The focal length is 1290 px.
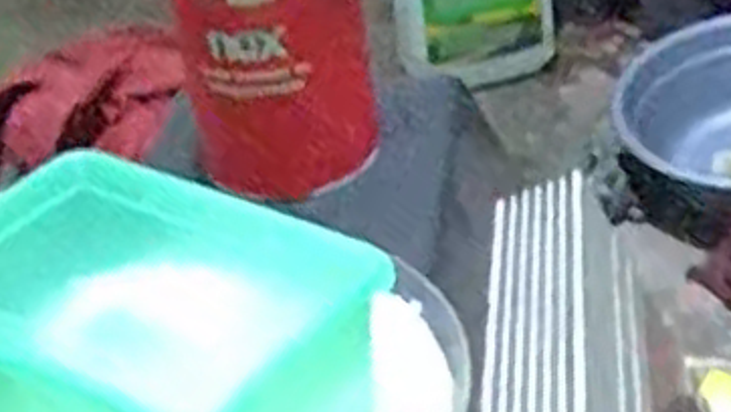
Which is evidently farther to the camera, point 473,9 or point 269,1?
point 473,9

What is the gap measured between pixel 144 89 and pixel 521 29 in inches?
21.54

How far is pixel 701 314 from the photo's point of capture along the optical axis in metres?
1.18

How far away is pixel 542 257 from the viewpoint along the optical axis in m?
0.69

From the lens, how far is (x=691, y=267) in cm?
123.0

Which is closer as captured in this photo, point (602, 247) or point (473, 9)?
point (602, 247)

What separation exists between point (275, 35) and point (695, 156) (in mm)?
742

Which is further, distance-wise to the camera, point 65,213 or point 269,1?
point 269,1

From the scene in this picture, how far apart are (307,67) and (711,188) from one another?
0.72 metres

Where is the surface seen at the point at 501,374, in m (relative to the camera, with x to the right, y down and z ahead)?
(0.067, 0.083, 0.635)

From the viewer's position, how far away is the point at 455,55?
1.47 m

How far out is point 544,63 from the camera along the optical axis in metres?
1.51

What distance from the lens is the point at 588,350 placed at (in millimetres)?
659

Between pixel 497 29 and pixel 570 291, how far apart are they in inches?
33.10

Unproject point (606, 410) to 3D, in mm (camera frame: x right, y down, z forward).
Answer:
(120, 102, 639)

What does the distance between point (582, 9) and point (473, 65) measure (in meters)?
0.20

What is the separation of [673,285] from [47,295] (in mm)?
805

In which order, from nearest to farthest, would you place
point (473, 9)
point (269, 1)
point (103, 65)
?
point (269, 1), point (103, 65), point (473, 9)

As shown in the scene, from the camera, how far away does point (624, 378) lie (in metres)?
0.67

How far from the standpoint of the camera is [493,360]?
0.64m

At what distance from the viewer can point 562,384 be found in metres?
0.64

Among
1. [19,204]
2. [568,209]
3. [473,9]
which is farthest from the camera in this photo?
[473,9]

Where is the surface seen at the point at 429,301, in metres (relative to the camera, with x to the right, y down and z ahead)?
(0.025, 0.038, 0.514)
